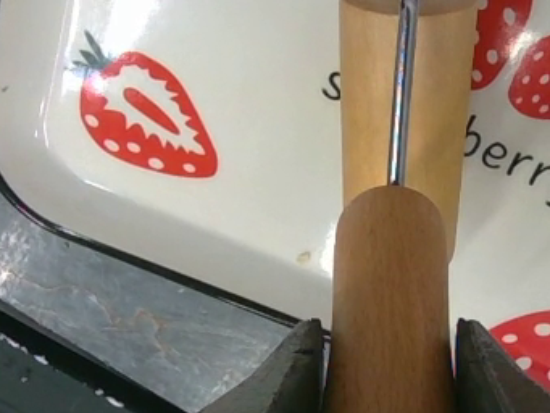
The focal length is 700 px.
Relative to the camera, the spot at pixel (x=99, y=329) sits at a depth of 14.0 inches.
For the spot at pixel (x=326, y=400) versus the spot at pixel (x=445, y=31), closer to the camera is the spot at pixel (x=326, y=400).
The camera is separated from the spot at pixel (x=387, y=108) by 7.9 inches.
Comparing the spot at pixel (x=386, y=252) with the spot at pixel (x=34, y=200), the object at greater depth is the spot at pixel (x=34, y=200).
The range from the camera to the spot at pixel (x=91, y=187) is 12.4 inches.
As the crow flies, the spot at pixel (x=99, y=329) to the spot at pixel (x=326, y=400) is 9.9 inches.
